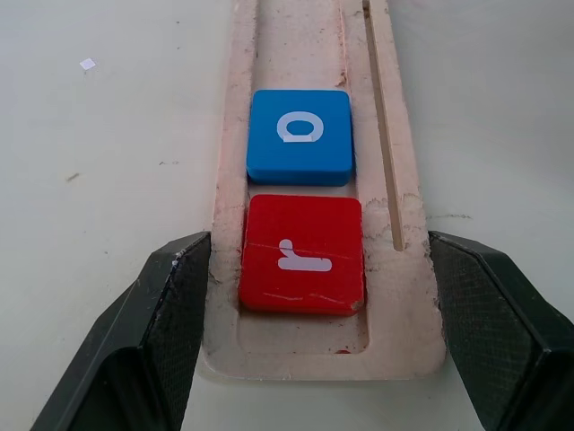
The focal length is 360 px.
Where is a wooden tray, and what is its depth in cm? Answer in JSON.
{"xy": [291, 44], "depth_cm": 13.1}
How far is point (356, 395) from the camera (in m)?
0.082
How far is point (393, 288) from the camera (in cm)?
9.3
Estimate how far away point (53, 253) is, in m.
0.100
